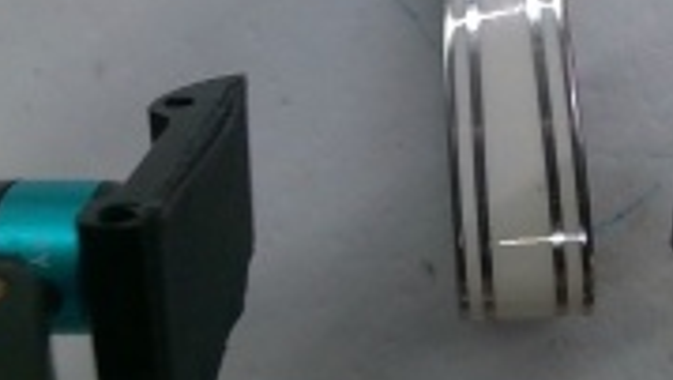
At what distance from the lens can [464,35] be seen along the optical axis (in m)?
0.105

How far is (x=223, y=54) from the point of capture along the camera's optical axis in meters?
0.127

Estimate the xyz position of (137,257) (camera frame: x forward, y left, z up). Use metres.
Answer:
(0.069, 0.016, -0.005)

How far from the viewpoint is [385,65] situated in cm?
12.3

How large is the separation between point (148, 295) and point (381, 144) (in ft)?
0.201

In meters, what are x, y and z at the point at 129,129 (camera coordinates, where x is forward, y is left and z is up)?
(0.131, 0.032, 0.010)

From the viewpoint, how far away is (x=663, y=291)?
0.120 m

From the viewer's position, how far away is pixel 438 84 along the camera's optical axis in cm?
12.2

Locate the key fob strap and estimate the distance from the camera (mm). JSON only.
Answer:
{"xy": [513, 137], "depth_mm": 103}

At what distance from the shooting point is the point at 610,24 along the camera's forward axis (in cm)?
11.7

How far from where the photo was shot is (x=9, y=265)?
0.073 meters

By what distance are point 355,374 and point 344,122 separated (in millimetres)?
39

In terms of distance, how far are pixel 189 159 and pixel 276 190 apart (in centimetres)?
4.9

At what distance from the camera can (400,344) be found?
0.128 m

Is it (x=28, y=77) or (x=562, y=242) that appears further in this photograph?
(x=28, y=77)

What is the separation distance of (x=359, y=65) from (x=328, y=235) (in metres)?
0.026

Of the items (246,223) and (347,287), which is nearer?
(246,223)

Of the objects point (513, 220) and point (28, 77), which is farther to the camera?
point (28, 77)
